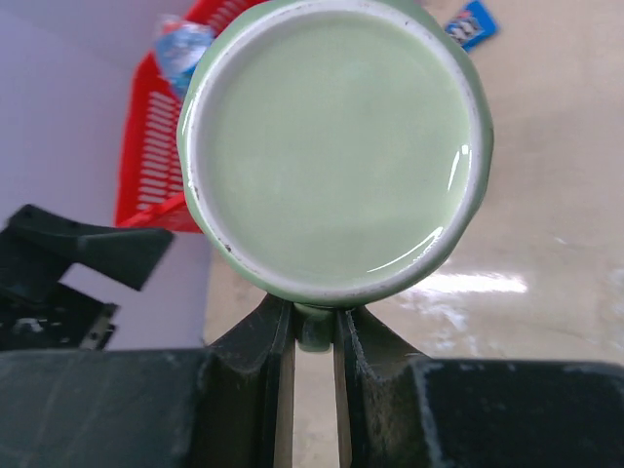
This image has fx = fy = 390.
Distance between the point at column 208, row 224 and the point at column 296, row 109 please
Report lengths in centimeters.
3.6 centimeters
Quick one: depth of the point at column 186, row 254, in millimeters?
837 millimeters
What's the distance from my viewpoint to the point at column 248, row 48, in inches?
3.5 inches
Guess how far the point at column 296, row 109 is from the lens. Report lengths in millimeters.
94 millimeters
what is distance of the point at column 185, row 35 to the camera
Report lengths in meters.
0.555 meters
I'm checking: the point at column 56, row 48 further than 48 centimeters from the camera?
Yes
